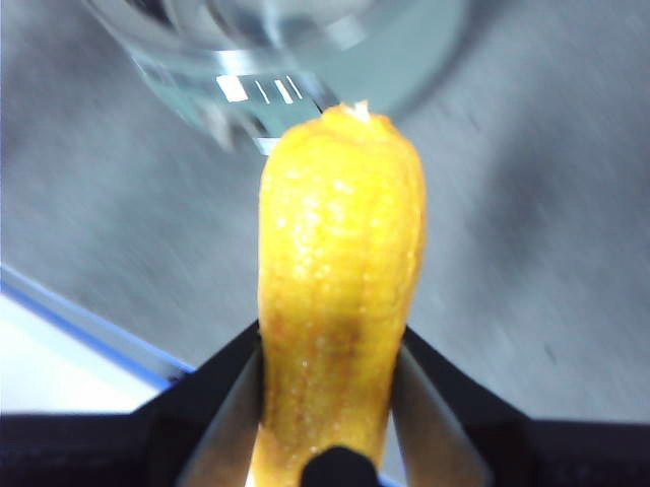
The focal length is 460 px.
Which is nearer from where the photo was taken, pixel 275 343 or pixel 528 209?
pixel 275 343

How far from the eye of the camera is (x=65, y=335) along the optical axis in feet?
1.216

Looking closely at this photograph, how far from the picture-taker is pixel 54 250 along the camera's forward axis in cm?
37.6

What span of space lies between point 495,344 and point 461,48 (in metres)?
0.217

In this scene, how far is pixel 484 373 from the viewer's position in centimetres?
31.9

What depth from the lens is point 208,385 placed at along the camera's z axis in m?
0.089

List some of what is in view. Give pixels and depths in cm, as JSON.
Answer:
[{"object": "yellow corn", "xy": [339, 304], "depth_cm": 9.6}]

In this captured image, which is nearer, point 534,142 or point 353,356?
point 353,356

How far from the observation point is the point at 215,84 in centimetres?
23.5

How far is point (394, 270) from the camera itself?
98mm

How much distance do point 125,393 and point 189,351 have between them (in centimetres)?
6.3

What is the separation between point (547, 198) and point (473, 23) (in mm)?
141

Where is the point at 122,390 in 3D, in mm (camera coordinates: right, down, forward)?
(-165, 116, 360)

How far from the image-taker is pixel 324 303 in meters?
0.096

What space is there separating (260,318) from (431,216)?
242mm

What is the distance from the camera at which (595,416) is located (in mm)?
306

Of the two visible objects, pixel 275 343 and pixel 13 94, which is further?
pixel 13 94

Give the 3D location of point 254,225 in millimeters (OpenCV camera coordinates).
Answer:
(-61, -13, 354)
